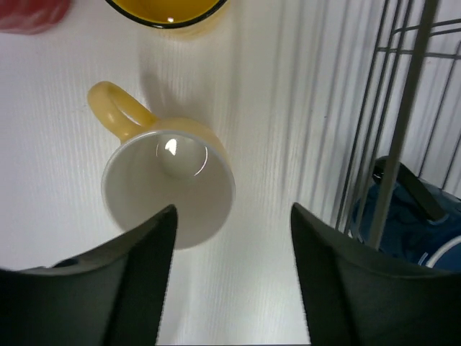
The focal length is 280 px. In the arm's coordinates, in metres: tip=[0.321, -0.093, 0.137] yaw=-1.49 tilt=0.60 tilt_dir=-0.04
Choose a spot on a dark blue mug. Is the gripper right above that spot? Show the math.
Dark blue mug: at (421, 234)
Going straight down, the gripper lands at: (228, 192)
Error right in the image ≈ 0.137 m
Error up in the image ≈ -0.037 m
Image right, in the arm's axes = (cos(yaw), sin(yaw)) = (cos(-1.49), sin(-1.49)) = (0.081, -0.997)
Image up, in the arm's axes = (-sin(yaw), cos(yaw)) = (0.997, 0.081)
Move = error right × image right + error up × image up = 0.137 × (0.081, -0.997) + (-0.037) × (0.997, 0.081) = (-0.026, -0.140) m
Target = tip + move = (0.321, -0.093) + (-0.026, -0.140) = (0.295, -0.233) m
Distance to move = √((-0.026)² + (-0.140)²) = 0.142 m
Lined up (within 0.02 m)? 0.142 ≥ 0.02, so no
